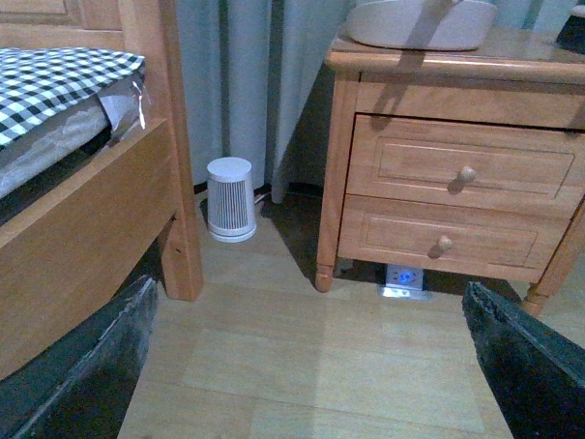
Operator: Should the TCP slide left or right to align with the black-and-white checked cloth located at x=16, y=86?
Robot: Looks like left.
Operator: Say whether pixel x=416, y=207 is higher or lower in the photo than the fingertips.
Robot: In the photo, pixel x=416, y=207 appears higher than the fingertips.
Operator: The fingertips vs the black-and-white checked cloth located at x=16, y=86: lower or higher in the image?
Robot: In the image, the fingertips appear lower than the black-and-white checked cloth located at x=16, y=86.
